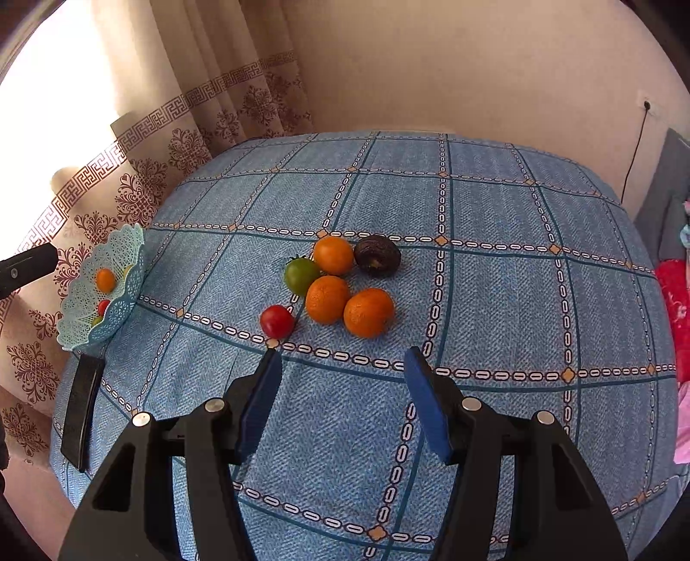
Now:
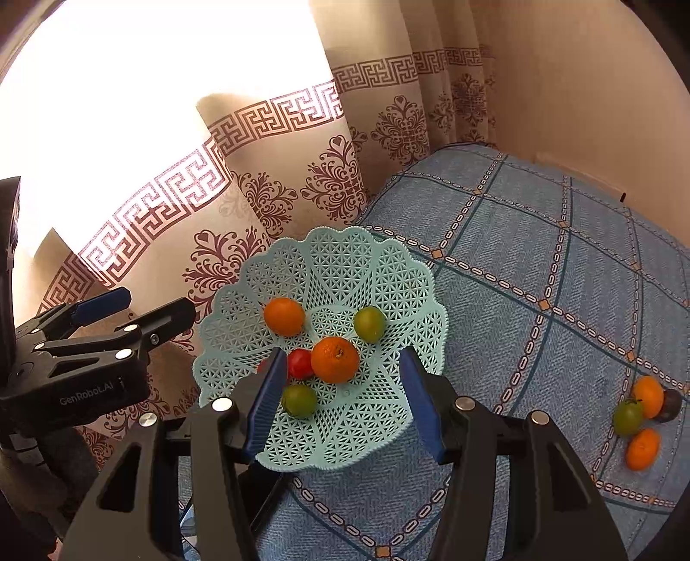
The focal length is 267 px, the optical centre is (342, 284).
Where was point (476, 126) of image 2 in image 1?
[269, 125]
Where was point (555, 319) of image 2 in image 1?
[238, 233]
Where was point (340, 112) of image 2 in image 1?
[122, 160]
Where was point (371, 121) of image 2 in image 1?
[166, 153]
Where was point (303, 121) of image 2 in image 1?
[104, 172]
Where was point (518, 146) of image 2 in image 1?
[337, 129]
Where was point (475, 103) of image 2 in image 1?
[263, 107]
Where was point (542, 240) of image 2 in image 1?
[249, 187]
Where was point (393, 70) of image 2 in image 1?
[167, 112]
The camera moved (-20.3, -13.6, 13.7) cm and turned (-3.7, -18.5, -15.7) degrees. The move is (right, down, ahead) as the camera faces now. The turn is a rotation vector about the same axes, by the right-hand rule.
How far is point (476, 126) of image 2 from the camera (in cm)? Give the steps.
Same point in image 1: (269, 125)
Lens distortion: too large to triangulate
Depth by eye ≈ 53.2 cm
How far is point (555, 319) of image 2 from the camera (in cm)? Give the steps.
Same point in image 1: (238, 233)
Lens distortion: too large to triangulate
Depth by eye ≈ 19.0 cm
